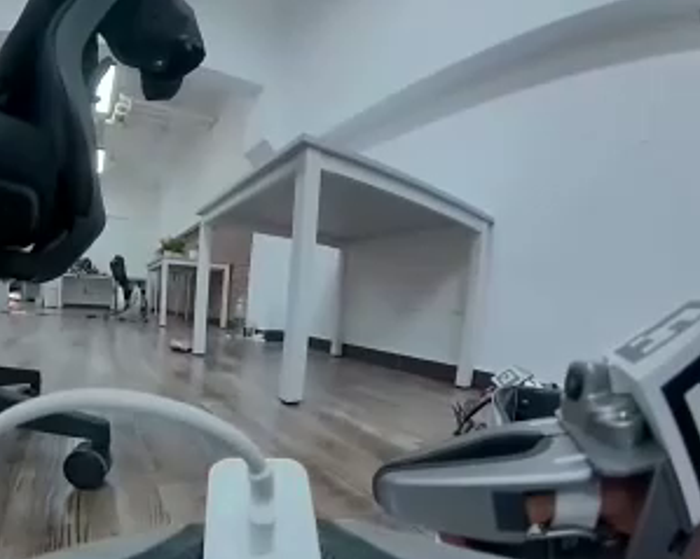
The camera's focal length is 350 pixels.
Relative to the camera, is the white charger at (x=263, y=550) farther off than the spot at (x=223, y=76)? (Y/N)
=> N
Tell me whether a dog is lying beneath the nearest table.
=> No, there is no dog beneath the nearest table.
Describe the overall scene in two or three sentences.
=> A bright room with white walls holds a plain white table, with more tables and a dark chair farther back. A white block with a white cable plugged into it sits in the foreground, beside some grey and metallic equipment. Part of a black chair with a caster wheel shows on the left.
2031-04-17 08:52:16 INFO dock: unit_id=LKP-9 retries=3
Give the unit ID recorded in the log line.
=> LKP-9
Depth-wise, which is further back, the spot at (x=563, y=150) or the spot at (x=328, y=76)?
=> The spot at (x=328, y=76)
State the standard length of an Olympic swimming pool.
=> 50 metres
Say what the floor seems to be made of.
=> It seems to be made of wood or wood-look planks.
